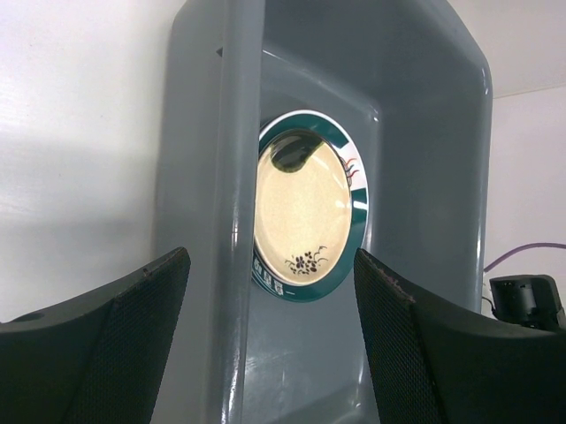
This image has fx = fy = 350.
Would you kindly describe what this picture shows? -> A gripper is held above an open plastic bin with a round, plate-like item that has a cream centre and a teal rim inside it.
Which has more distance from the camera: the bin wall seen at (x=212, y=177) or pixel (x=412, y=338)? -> Of pixel (x=412, y=338) and the bin wall seen at (x=212, y=177), the one with the larger depth is the bin wall seen at (x=212, y=177).
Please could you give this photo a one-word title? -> Container
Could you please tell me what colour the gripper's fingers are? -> The gripper's fingers are black.
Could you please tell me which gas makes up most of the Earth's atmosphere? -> Nitrogen gas
